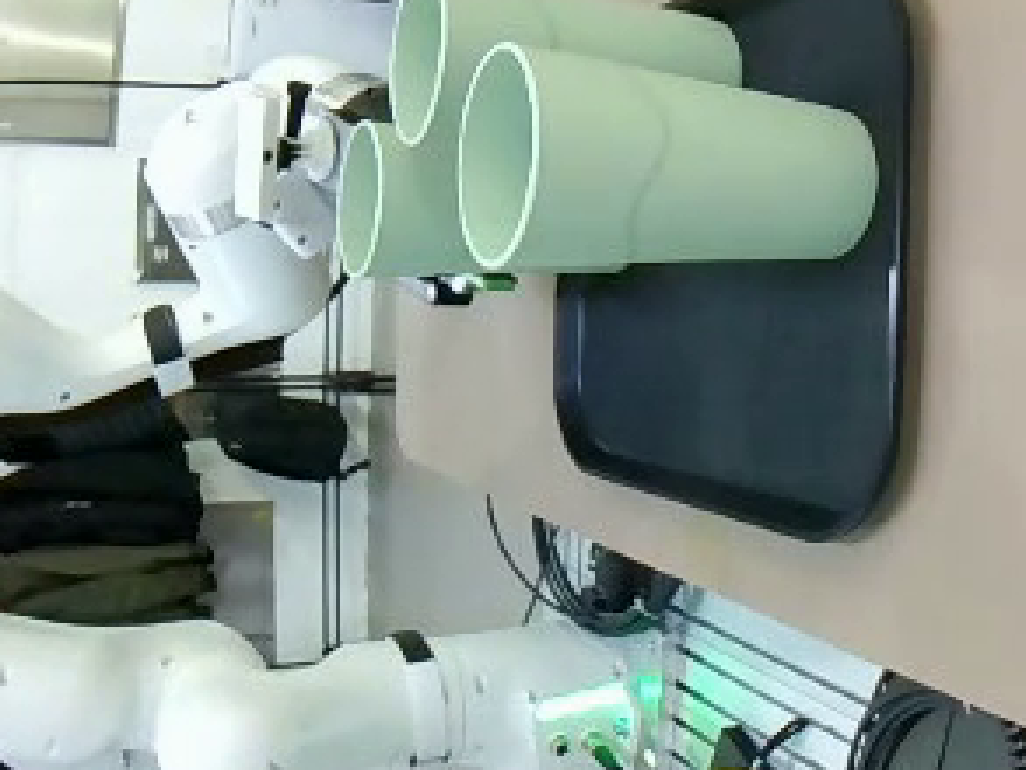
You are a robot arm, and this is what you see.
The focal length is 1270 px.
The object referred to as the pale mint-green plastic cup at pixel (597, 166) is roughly 17.1 cm long.
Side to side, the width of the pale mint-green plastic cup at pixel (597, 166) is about 7.3 cm.
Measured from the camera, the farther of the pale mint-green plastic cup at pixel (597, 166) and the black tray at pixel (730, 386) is the black tray.
